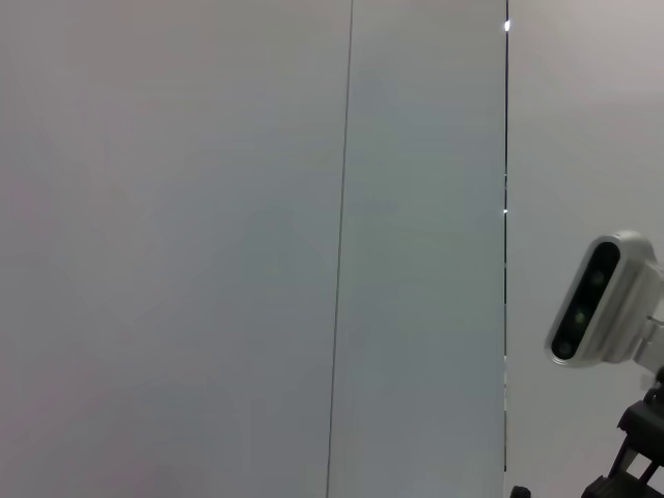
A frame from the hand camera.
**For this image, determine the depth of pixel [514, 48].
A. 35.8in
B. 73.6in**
A

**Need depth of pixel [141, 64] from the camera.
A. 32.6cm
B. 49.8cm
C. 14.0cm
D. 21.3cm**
B

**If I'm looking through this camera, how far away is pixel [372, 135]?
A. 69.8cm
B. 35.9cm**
A

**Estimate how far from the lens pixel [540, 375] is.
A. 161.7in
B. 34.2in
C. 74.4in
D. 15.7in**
B

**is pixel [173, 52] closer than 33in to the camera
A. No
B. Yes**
B

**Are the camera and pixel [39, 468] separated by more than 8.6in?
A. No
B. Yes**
B

